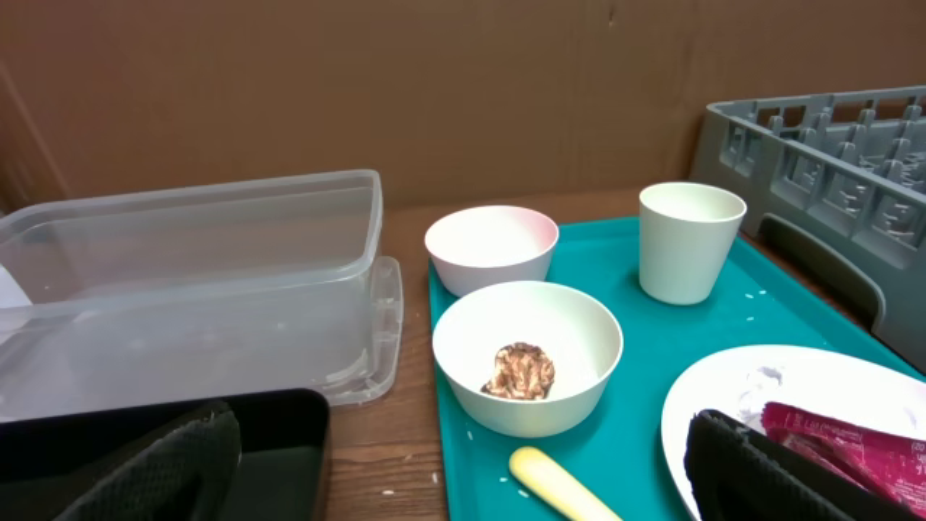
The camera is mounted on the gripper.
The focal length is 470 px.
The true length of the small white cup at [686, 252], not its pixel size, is 10.1 cm.
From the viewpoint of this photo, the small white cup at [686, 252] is 35.5 cm away.
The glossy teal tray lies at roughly 27.5 cm from the camera.
